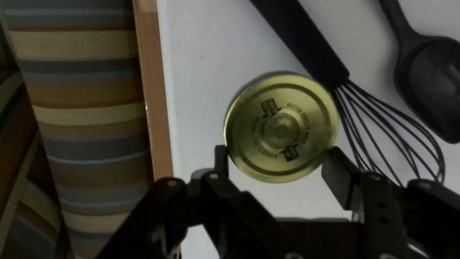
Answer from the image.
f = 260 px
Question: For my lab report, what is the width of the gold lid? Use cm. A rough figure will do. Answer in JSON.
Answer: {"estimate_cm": 6}

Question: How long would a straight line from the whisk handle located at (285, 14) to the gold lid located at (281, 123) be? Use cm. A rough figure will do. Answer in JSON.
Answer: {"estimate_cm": 7}

